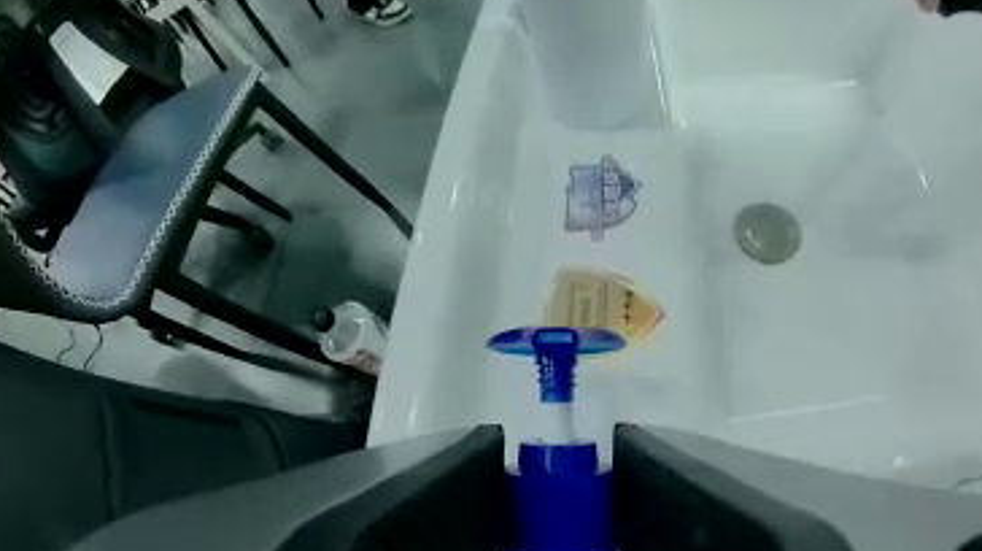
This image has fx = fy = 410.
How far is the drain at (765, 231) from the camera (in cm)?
35.2
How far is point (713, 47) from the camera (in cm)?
37.1
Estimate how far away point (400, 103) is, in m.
1.101
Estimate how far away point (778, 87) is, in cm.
38.3
